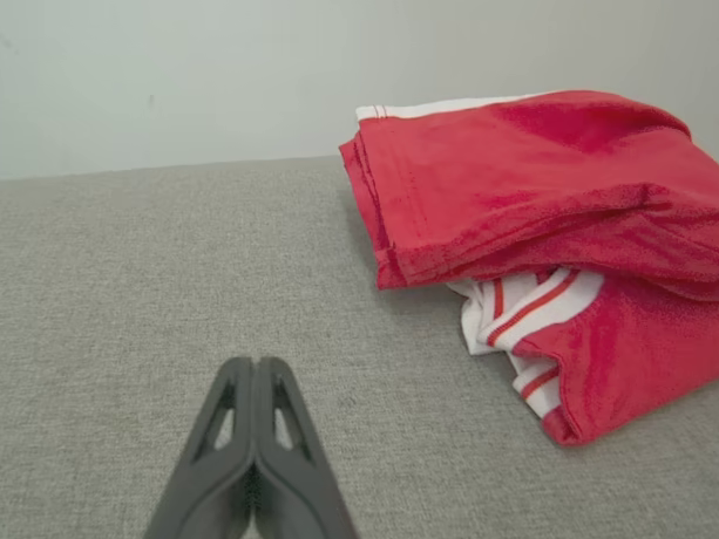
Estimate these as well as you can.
If I'm looking through this camera, how far away is pixel (527, 261) (centimetres)? Digits only. 23.8
I'd like to know which is nearer the camera: pixel (632, 226) or pixel (251, 273). pixel (632, 226)
What distance is pixel (524, 321) from the camera at (centimetres)? Digits only. 22.5
What's the range from the camera to pixel (347, 311) (centimetres)? Digits only. 25.6
